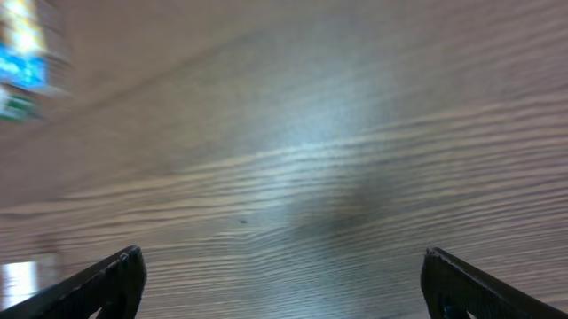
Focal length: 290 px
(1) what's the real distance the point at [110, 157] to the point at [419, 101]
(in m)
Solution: 0.308
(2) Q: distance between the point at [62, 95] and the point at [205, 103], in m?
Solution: 0.168
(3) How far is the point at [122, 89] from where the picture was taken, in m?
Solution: 0.300
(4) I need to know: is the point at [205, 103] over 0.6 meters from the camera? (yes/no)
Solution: No.
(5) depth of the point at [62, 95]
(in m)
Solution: 0.312
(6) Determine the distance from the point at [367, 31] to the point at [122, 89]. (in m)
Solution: 0.251
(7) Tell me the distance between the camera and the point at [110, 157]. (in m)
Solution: 0.300
